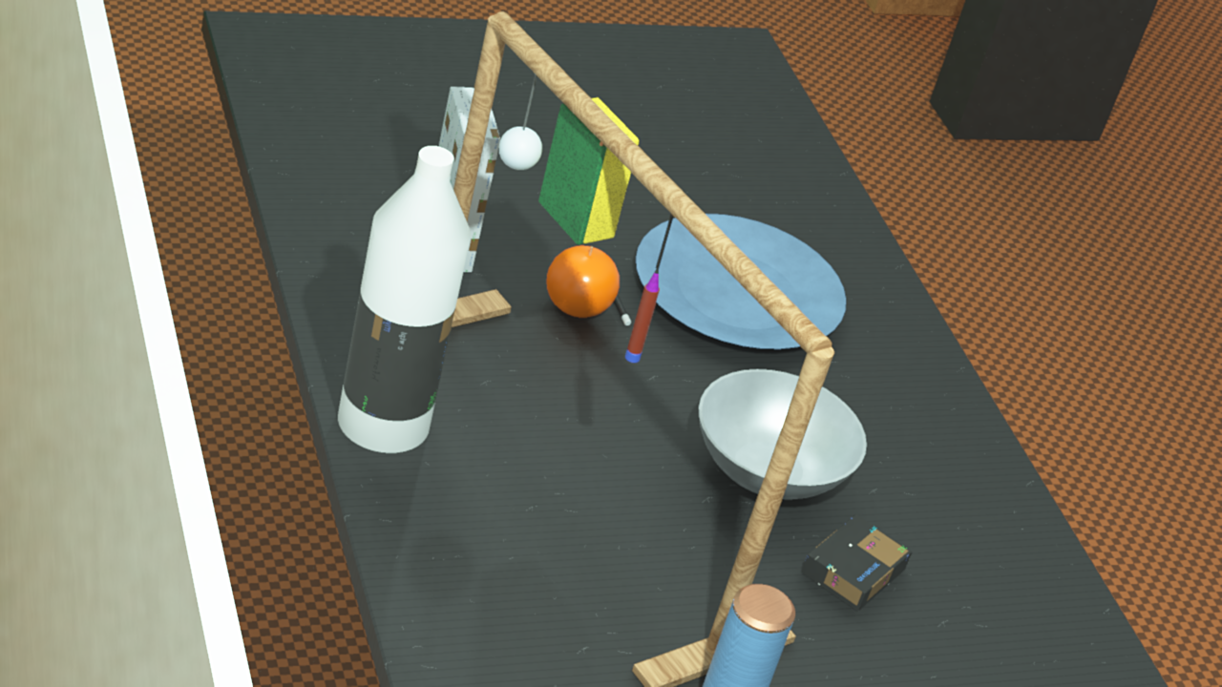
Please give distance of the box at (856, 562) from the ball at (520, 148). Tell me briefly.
0.50 meters

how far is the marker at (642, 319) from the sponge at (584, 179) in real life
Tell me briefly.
About 0.14 meters.

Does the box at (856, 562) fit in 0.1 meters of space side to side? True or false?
true

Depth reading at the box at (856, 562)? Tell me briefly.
That's 2.06 meters.

